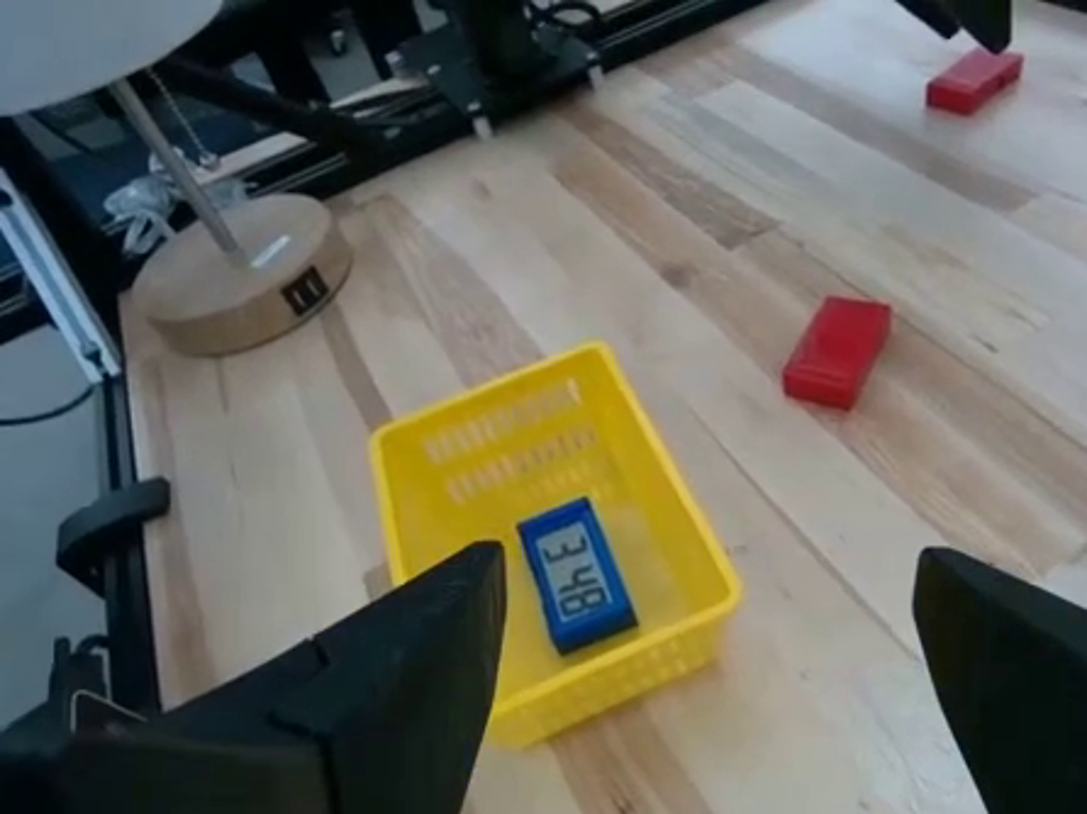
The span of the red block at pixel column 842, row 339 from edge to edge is four centimetres.
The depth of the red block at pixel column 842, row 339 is thirty-nine centimetres.
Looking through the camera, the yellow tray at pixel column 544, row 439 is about thirty-seven centimetres away.
